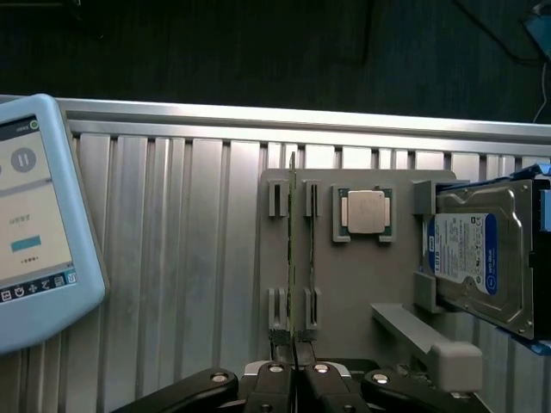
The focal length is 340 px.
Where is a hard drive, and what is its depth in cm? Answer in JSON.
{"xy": [486, 243], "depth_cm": 24.8}
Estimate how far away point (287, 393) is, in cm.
9.1
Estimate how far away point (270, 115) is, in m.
0.36
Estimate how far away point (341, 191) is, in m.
0.34
